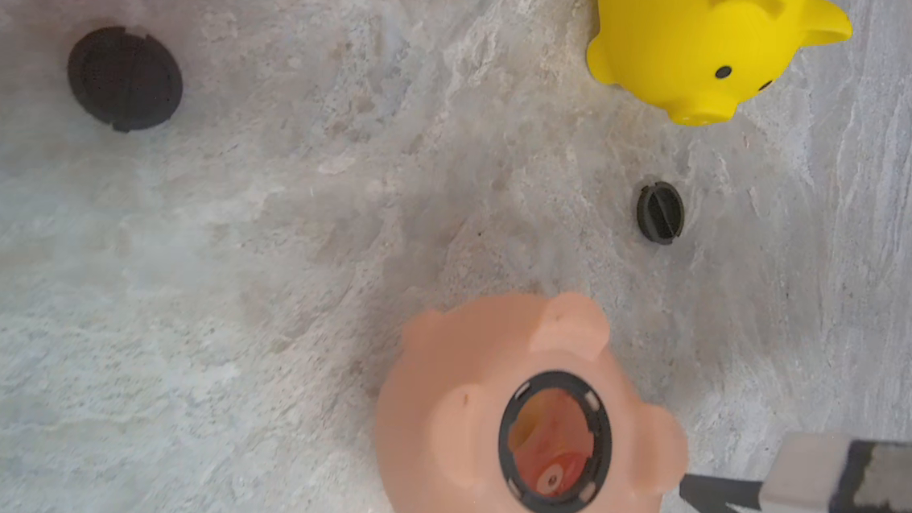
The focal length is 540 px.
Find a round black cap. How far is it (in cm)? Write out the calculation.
Position in the image: (126, 80)
Opposite edges: (97, 118), (152, 37)
Size in the image = √((152 − 97)² + (118 − 37)²) = 98 px
True size ≈ 3.4 cm
Depth = focal length × true size ÷ size in the image = 540 × 3.4 ÷ 98 = 18.7 cm
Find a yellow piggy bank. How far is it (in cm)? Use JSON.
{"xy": [711, 10], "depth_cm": 24.8}
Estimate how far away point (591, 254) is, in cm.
30.8
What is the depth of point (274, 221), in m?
0.222
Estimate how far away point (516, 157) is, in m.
0.285
